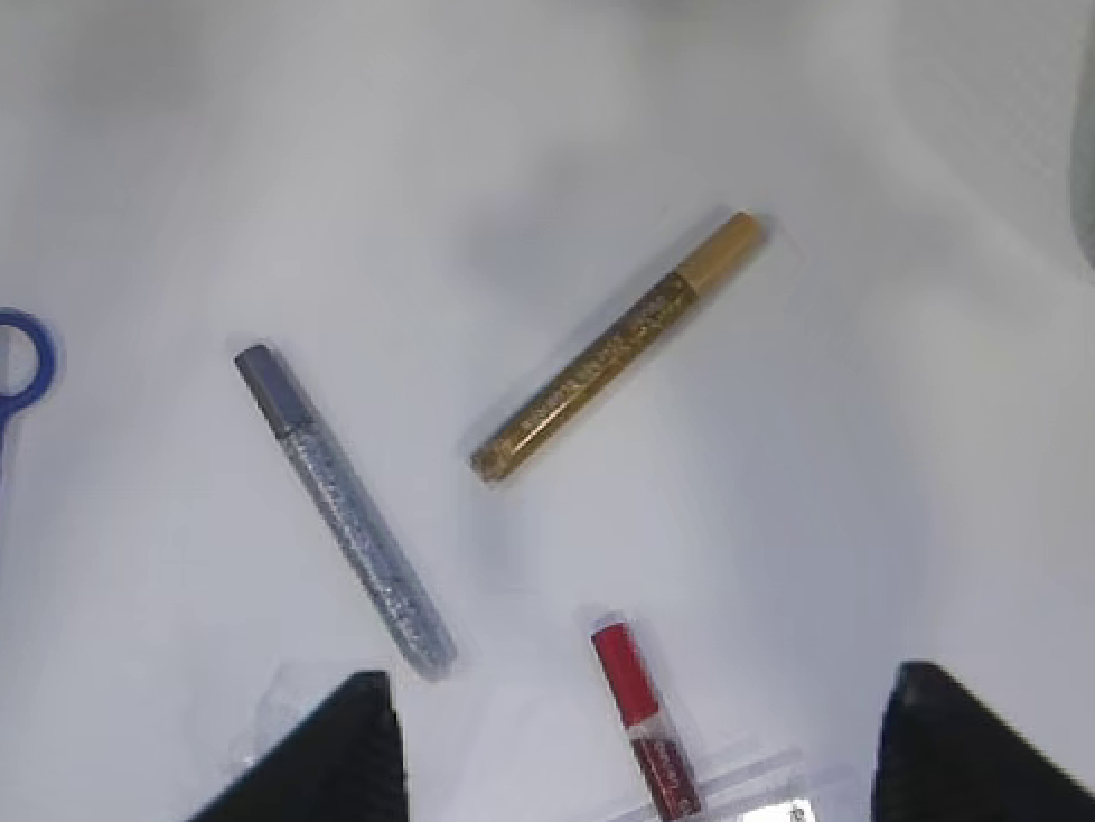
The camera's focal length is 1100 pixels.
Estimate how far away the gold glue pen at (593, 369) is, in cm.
38.3
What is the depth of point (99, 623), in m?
0.383
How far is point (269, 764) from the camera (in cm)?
9.6
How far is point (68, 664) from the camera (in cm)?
38.2
